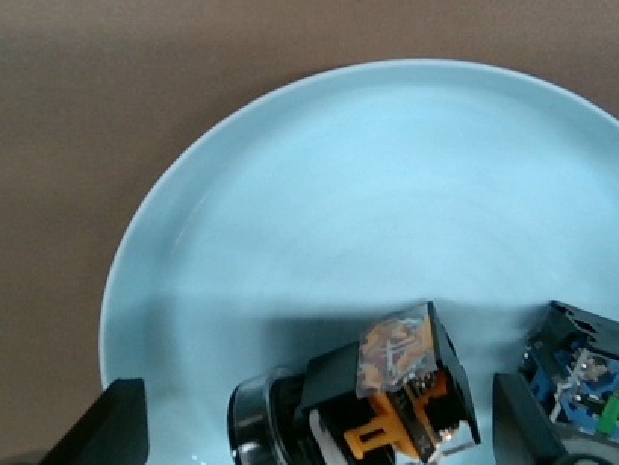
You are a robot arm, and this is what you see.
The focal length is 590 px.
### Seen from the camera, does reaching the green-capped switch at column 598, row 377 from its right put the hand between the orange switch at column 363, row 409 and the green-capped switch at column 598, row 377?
no

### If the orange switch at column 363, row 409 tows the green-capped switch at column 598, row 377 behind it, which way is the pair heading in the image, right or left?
left

